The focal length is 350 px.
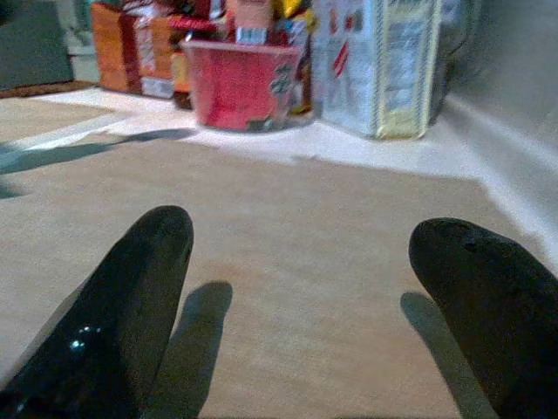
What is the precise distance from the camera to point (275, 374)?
0.326 feet

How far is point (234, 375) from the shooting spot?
98 mm

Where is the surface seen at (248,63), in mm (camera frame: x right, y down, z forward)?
(-30, -133, 328)

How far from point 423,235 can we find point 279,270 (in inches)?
2.59

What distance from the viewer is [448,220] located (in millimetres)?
91

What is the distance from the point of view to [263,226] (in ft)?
0.586

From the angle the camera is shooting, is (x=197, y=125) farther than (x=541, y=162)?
Yes

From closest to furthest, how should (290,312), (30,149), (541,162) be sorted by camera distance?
(290,312) < (541,162) < (30,149)

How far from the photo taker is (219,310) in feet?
0.397

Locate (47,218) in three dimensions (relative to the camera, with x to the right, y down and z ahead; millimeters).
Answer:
(-114, 6, 172)

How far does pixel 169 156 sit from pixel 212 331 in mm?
190

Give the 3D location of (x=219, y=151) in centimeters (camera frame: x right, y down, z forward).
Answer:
(-5.1, -4.6, 29.5)

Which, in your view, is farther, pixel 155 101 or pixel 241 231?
pixel 155 101

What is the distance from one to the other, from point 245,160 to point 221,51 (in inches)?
4.69

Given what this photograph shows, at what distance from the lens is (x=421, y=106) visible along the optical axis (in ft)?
1.239

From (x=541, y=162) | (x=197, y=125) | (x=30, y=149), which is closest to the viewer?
(x=541, y=162)

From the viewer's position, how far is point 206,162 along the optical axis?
263 millimetres

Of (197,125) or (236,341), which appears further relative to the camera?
(197,125)

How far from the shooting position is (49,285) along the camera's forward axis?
0.127 meters

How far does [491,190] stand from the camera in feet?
0.802

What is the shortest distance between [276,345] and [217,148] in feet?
0.715

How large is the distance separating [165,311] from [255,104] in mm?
298

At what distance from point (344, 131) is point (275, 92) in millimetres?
99
